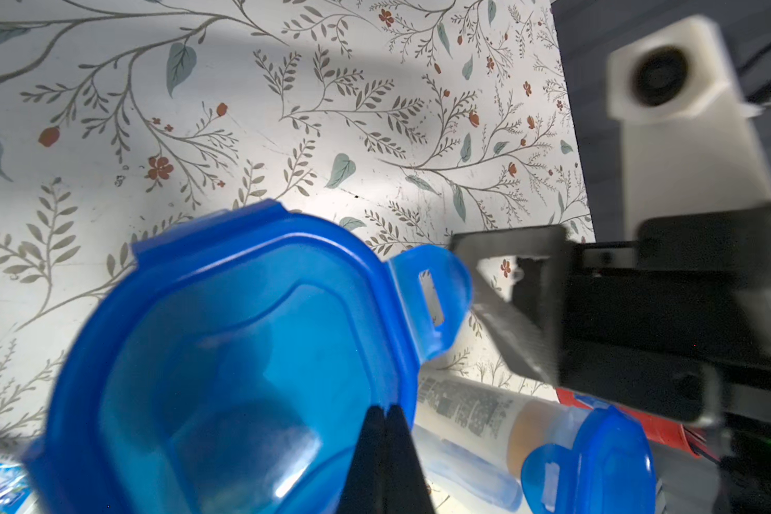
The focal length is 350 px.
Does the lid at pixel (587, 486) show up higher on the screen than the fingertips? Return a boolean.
False.

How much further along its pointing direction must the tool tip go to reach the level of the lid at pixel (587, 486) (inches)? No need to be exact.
~1 inch.

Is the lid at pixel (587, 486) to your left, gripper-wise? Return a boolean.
False

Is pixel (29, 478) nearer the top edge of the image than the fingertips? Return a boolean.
False.

